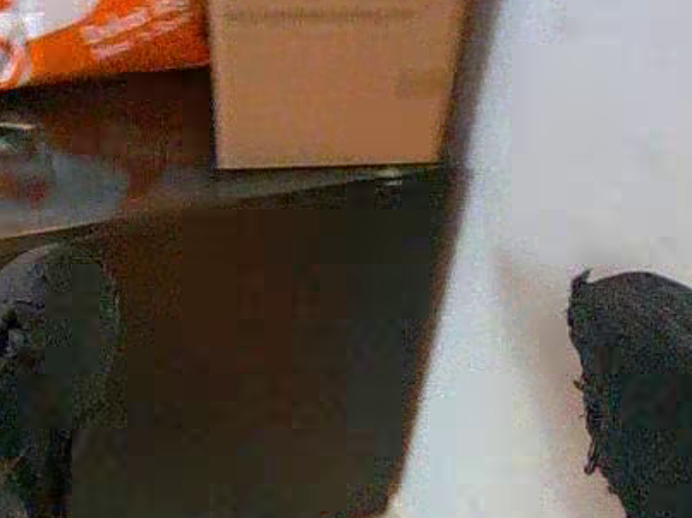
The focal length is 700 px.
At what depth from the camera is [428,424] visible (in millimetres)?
768

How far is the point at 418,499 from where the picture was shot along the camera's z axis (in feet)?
2.73

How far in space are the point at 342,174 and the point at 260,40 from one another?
0.12 meters

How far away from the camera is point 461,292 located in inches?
24.62

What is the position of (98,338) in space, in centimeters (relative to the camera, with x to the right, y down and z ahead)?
(-3.2, 1.0, 9.0)

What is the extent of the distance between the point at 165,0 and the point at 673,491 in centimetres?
56.6

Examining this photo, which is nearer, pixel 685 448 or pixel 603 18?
pixel 685 448

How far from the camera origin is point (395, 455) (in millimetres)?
809

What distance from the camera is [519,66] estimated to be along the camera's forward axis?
48.7 cm

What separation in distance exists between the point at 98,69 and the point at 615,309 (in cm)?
56.7

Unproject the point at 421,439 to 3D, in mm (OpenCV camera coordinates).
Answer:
(83, 200, 789)

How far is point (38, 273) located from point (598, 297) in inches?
2.91

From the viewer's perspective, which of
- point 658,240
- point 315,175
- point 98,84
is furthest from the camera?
point 98,84

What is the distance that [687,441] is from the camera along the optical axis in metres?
0.08

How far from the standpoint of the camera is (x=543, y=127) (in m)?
0.48

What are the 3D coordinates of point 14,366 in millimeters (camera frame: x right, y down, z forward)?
(-34, 11, 69)

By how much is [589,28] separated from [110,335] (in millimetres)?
403

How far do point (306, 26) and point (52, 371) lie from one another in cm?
40.1

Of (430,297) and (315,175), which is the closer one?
(315,175)

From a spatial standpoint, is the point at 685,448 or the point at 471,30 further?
the point at 471,30

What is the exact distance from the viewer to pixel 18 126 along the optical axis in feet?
1.76

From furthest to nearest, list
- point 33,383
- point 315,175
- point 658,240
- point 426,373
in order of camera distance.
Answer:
point 426,373
point 315,175
point 658,240
point 33,383

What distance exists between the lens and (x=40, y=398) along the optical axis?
0.07 m
